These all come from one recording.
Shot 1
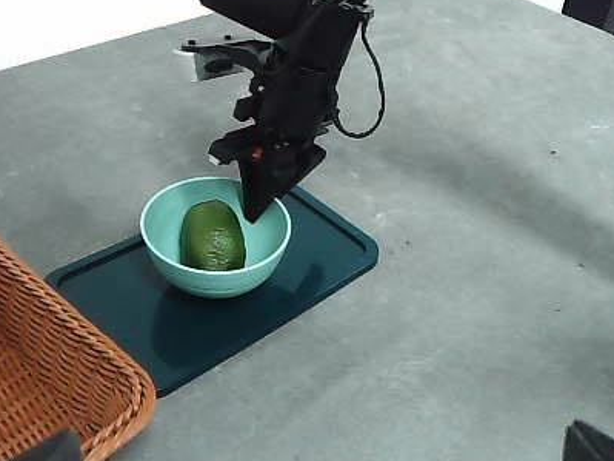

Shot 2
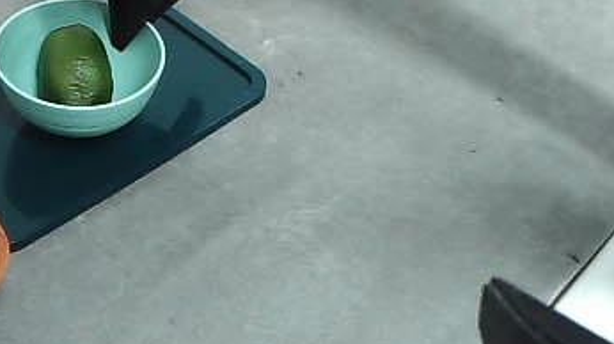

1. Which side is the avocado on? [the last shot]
Left.
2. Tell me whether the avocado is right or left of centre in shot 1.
Left.
